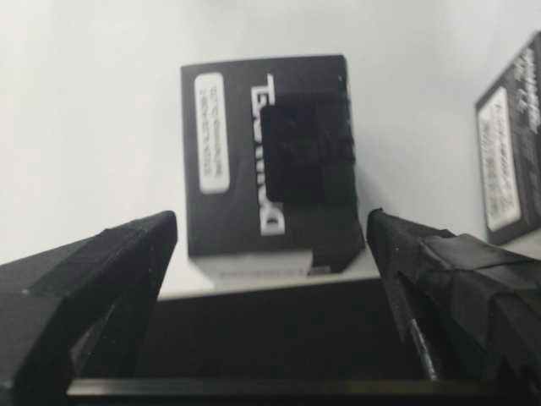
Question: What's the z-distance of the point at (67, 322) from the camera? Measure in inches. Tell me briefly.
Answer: Depth: 3.4 inches.

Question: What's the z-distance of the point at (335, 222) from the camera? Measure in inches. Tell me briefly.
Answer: Depth: 5.9 inches.

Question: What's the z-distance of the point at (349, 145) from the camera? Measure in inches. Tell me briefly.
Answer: Depth: 6.2 inches.

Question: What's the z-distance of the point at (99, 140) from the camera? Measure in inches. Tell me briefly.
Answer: Depth: 8.8 inches.

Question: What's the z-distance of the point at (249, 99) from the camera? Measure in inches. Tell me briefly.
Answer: Depth: 6.3 inches.

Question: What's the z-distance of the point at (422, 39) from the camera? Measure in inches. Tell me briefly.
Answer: Depth: 8.6 inches.

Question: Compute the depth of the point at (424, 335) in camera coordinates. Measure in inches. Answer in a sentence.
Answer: I'd say 5.1 inches.

